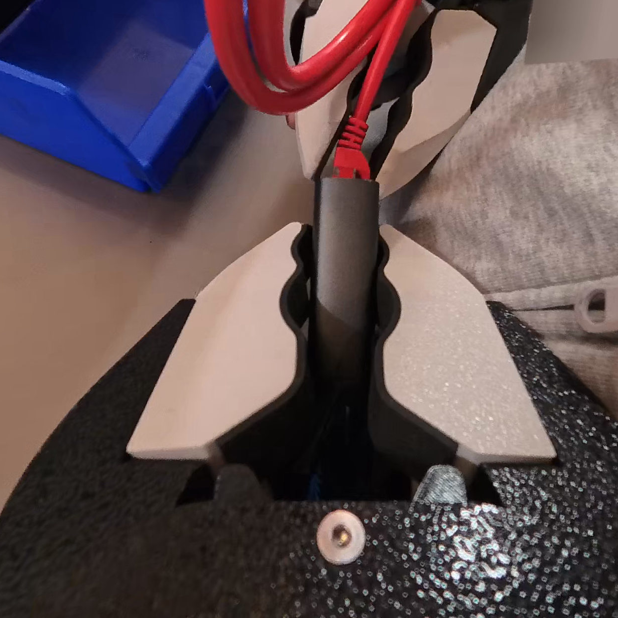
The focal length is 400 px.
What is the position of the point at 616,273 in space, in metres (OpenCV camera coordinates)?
(0.075, -0.010, 0.092)

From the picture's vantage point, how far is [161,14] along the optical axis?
272mm

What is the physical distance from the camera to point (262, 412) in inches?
2.82

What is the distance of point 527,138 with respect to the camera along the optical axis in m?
0.12

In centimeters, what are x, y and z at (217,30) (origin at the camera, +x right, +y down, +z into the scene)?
(-1.7, -5.3, 7.1)

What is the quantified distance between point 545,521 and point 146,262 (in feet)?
0.75

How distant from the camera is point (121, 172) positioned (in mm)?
216

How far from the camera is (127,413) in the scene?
0.07 meters

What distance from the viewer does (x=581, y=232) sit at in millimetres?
103

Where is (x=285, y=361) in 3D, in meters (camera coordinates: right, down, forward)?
(-0.004, 0.009, 0.080)

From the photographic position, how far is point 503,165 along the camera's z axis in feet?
0.42

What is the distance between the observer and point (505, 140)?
0.427 feet

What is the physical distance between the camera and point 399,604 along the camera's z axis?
4.8 cm
